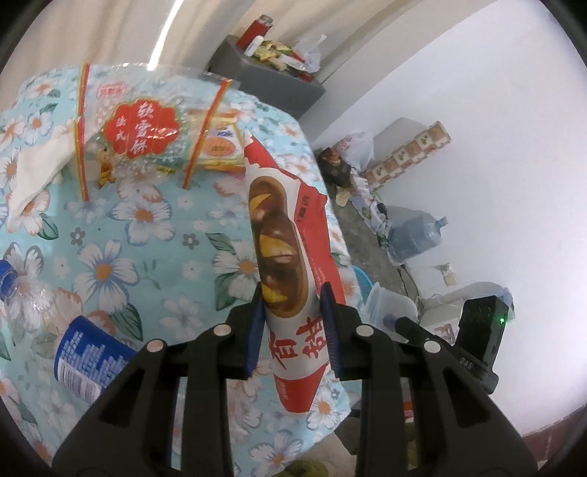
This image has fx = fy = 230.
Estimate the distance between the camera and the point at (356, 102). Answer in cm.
Roughly 109.9 centimetres from the viewpoint.
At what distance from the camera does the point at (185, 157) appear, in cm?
Maybe 20.6 centimetres.
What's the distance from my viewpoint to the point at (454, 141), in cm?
Maybe 120.1 centimetres.
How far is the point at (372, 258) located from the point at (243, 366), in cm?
139.4 centimetres or so.
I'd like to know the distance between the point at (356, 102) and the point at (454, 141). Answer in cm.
They're about 79.8 centimetres apart.
